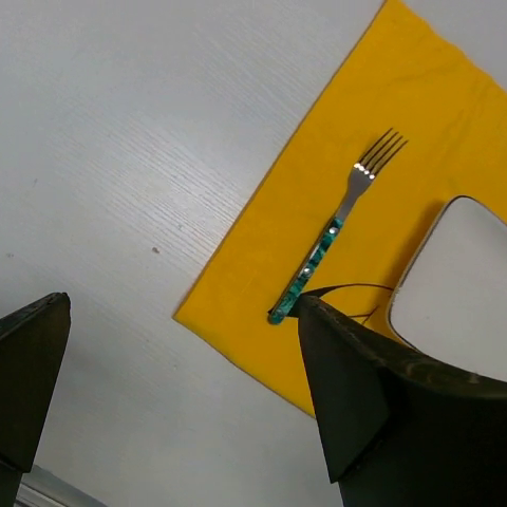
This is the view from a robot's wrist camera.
Prompt: How far must the end effector move forward until its tips are level with the yellow Pikachu placemat at (475, 145), in cm?
Response: 28.0

Prompt: For alignment with the yellow Pikachu placemat at (475, 145), what lateral step should the arm take, in cm? Count right as positive.
Response: +29.3

